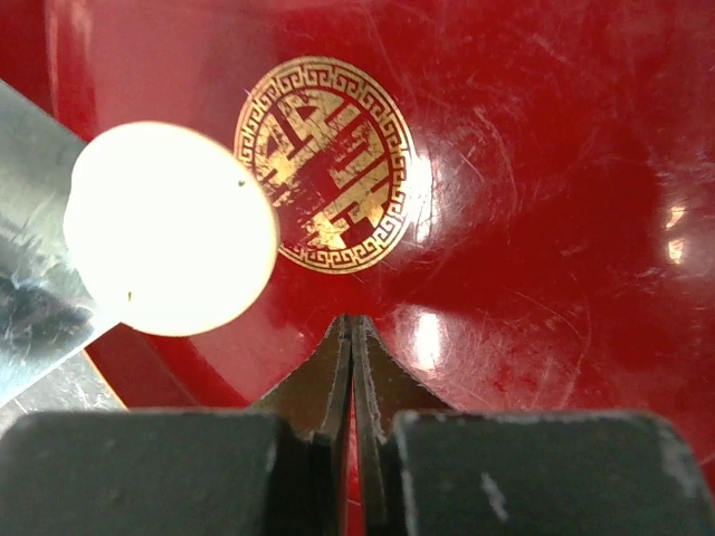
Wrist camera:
[request] open gripper how much for the pale cream round dumpling wrapper? Give it in metres. Write "not visible" for anything that's not in the picture.
[reply] about 0.053m
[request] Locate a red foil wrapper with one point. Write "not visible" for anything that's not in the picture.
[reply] not visible
